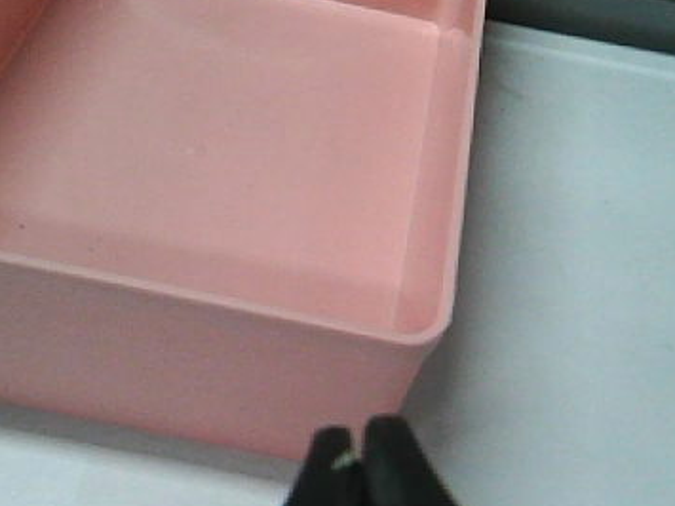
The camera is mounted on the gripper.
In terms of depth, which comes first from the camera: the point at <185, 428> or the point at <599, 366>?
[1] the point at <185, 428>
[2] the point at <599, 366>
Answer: [1] the point at <185, 428>
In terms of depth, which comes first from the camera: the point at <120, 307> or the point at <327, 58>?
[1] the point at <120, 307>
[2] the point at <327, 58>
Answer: [1] the point at <120, 307>
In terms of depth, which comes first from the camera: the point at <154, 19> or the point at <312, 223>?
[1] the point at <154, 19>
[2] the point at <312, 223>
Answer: [2] the point at <312, 223>
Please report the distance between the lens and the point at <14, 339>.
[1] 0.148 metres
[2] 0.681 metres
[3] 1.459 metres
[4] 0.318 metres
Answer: [4] 0.318 metres
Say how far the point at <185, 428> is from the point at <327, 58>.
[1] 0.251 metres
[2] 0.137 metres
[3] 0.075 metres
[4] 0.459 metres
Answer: [1] 0.251 metres
